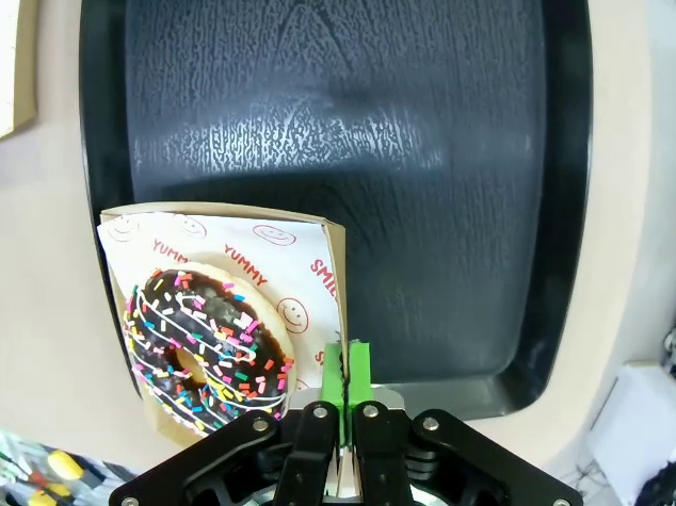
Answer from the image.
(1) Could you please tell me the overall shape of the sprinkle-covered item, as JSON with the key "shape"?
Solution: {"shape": "ring"}
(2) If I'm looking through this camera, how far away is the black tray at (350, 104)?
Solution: 19.9 cm
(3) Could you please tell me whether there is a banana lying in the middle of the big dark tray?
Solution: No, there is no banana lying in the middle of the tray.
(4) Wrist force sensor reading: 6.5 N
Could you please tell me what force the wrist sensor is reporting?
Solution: The wrist force sensor is reporting 6.5 N.
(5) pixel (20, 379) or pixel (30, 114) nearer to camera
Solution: Pixel (30, 114)
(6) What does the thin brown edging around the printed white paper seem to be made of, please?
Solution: Cardboard or stiff paper
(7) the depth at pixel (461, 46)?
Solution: 18.7 cm
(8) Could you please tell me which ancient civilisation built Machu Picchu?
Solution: The Inca civilisation
